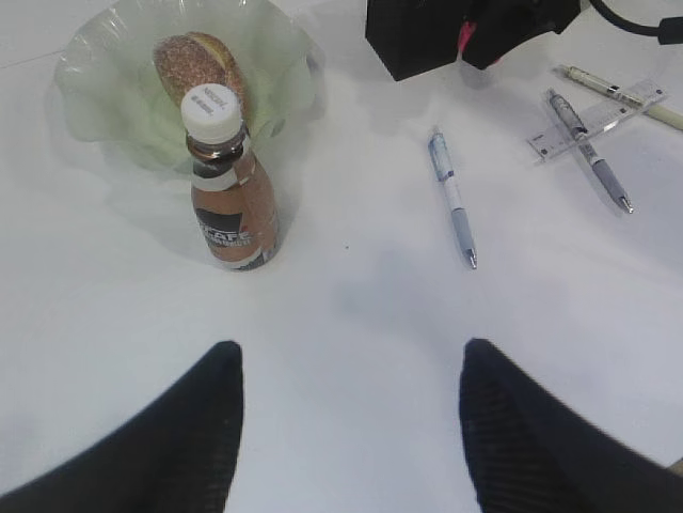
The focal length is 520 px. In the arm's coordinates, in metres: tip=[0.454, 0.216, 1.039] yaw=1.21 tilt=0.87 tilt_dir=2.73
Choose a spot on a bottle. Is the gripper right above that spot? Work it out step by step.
Bottle: pixel (233, 198)
Spot straight below the gripper: (325, 476)
Gap right in the picture ≈ -0.065 m
Gap up in the picture ≈ 0.155 m
Picture right, in the arm's axes = (cos(yaw), sin(yaw)) = (cos(1.21), sin(1.21)) = (0.353, 0.936)
Picture up, in the arm's axes = (-sin(yaw), cos(yaw)) = (-0.936, 0.353)
Move = gap right × picture right + gap up × picture up = -0.065 × (0.353, 0.936) + 0.155 × (-0.936, 0.353) = (-0.168, -0.006) m
Target = tip + move = (0.454, 0.216) + (-0.168, -0.006) = (0.286, 0.210) m
Distance to move = √((-0.168)² + (-0.006)²) = 0.168 m
Lined up (within 0.02 m)? 0.168 ≥ 0.02, so no
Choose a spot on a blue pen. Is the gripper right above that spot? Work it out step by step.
Blue pen: pixel (438, 144)
Spot straight below the gripper: (325, 476)
Gap right in the picture ≈ 0.098 m
Gap up in the picture ≈ 0.275 m
Picture right, in the arm's axes = (cos(yaw), sin(yaw)) = (cos(1.21), sin(1.21)) = (0.353, 0.936)
Picture up, in the arm's axes = (-sin(yaw), cos(yaw)) = (-0.936, 0.353)
Move = gap right × picture right + gap up × picture up = 0.098 × (0.353, 0.936) + 0.275 × (-0.936, 0.353) = (-0.223, 0.189) m
Target = tip + move = (0.454, 0.216) + (-0.223, 0.189) = (0.231, 0.405) m
Distance to move = √((-0.223)² + 0.189²) = 0.292 m
Lined up (within 0.02 m)? 0.292 ≥ 0.02, so no
